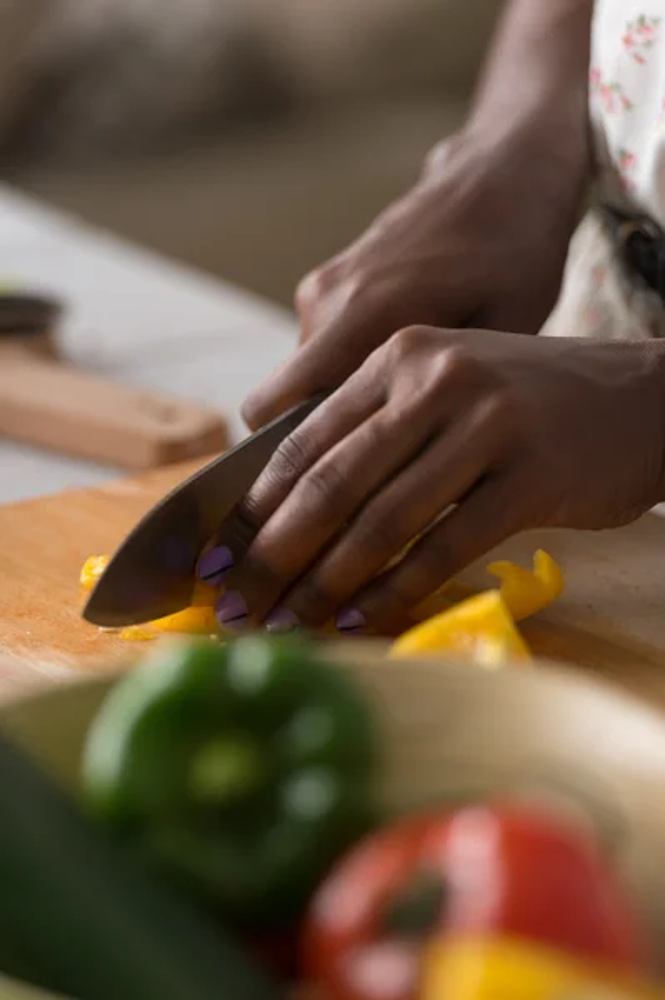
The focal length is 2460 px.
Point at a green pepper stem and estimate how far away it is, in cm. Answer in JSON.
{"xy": [225, 770], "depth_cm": 66.9}
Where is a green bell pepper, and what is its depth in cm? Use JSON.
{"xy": [237, 769], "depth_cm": 66.9}
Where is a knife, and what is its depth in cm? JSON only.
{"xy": [184, 532], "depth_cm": 96.9}
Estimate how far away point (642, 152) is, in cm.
116.8
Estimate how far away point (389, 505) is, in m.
0.931
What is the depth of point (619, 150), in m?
1.186
